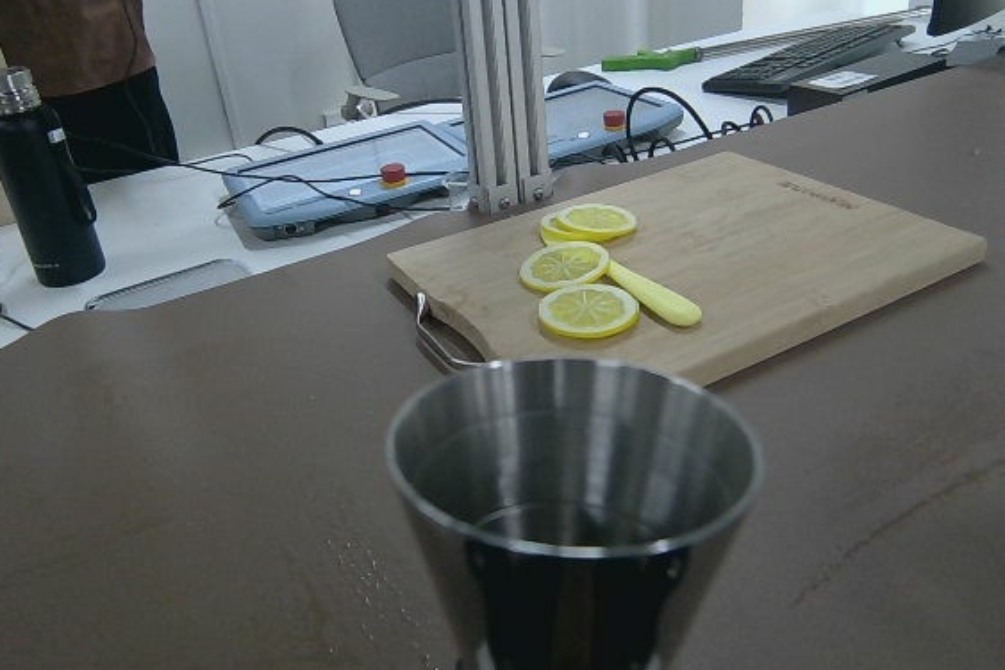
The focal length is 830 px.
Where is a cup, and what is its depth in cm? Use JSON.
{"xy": [572, 511], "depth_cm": 19.0}
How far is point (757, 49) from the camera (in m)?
1.549
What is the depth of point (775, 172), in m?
0.674
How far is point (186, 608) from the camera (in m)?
0.347
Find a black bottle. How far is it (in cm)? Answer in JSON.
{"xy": [40, 179], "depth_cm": 84.6}
